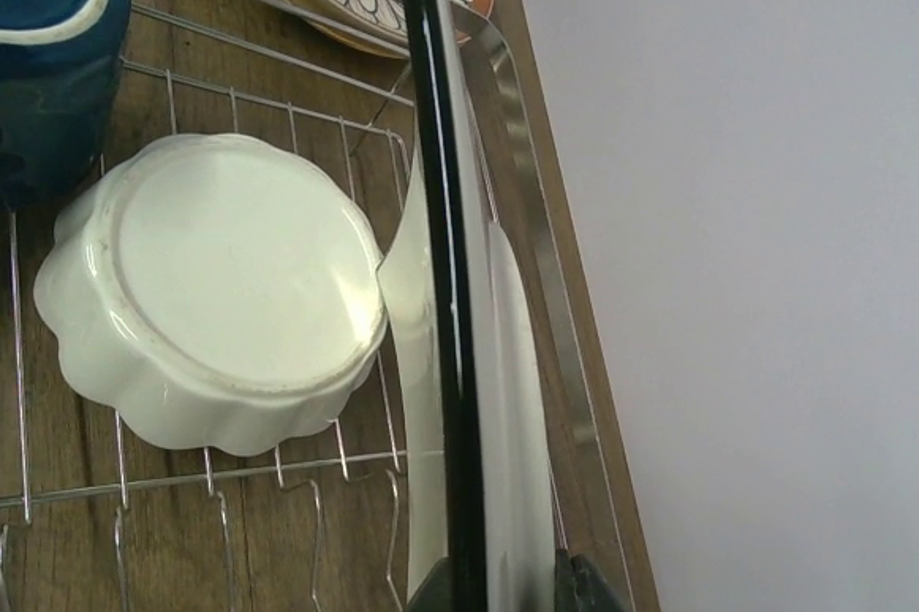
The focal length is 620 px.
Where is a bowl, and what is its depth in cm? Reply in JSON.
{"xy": [222, 285], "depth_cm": 23.3}
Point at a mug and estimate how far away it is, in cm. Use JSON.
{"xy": [48, 71], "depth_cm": 17.9}
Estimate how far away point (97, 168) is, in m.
0.27
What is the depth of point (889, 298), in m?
0.34
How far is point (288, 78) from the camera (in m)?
0.36
